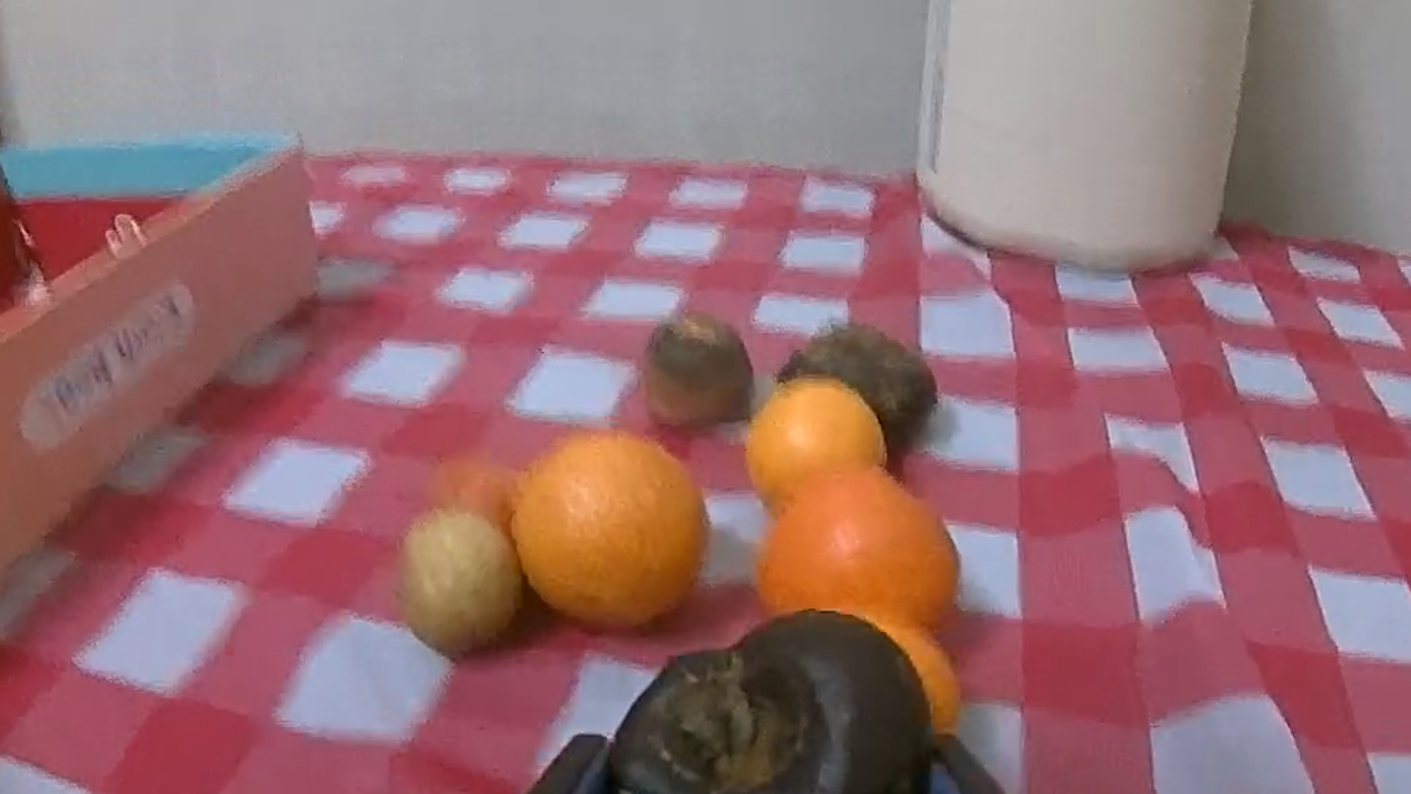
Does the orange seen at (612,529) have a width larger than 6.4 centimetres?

No.

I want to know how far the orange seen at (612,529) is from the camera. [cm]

20.2

